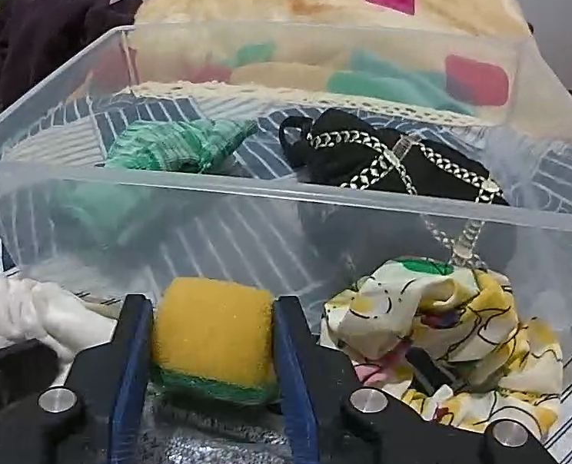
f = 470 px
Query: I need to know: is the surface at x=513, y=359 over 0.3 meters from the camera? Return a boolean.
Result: false
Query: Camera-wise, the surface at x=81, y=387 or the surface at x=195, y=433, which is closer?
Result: surface at x=81, y=387
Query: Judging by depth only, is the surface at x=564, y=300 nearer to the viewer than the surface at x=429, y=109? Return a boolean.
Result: true
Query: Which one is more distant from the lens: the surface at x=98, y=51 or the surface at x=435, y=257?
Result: surface at x=98, y=51
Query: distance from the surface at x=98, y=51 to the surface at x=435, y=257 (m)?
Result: 0.222
